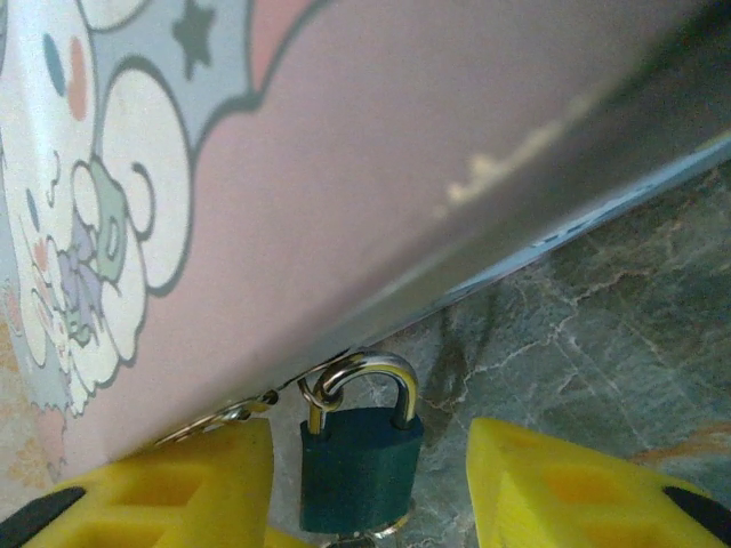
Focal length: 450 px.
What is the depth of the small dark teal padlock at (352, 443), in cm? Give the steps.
Physical size ≈ 2.7 cm
Edge pixels: (302, 445), (422, 442)
Apparent size = sqrt((422 - 302)^2 + (445 - 442)^2) = 120 px
Depth = focal length * physical size / apparent size = 450 * 2.7 / 120 = 10.1 cm
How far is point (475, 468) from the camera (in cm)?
8.7
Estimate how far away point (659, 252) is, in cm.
7.8
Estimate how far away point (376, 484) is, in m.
0.10
